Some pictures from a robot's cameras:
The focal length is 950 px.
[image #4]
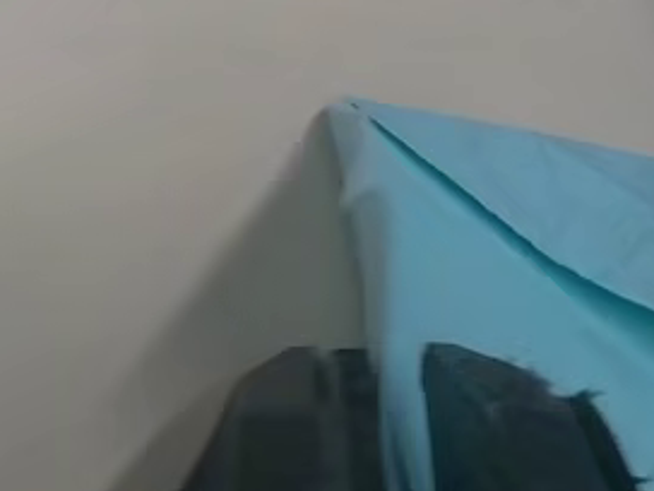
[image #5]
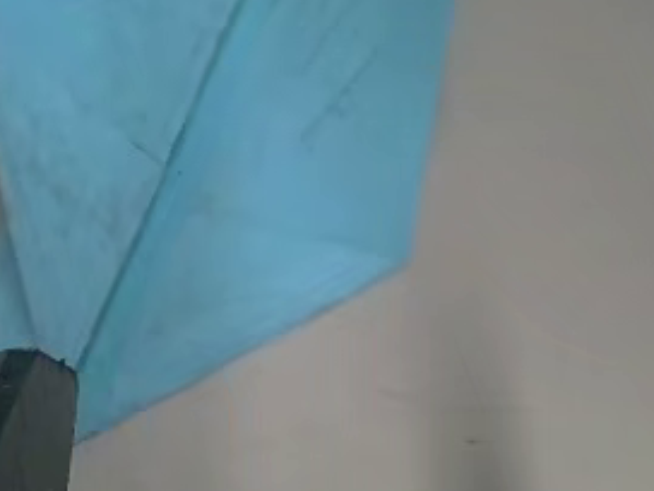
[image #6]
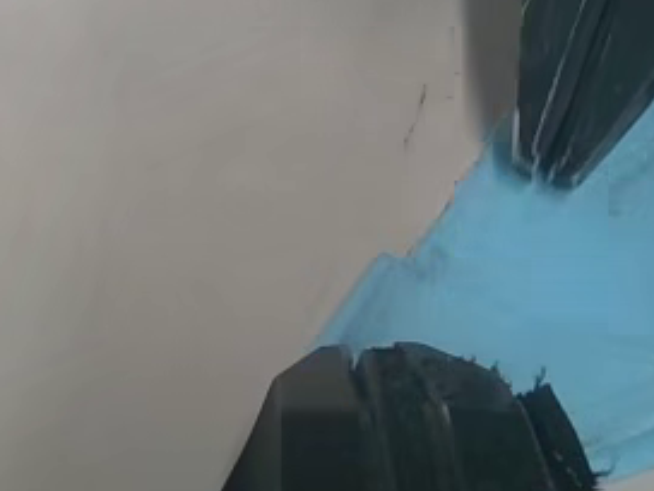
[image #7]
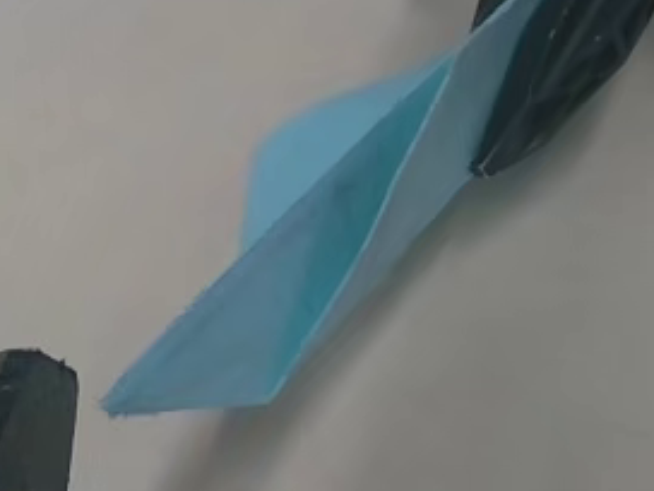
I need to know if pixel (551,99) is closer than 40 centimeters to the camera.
yes
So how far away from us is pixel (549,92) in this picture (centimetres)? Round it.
21 centimeters
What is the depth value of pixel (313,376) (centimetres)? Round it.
21 centimeters
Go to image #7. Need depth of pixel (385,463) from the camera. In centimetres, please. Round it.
19 centimeters
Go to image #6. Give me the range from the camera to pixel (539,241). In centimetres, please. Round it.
12 centimeters
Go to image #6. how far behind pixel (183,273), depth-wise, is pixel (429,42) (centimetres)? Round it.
2 centimeters
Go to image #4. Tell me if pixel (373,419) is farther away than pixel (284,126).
no
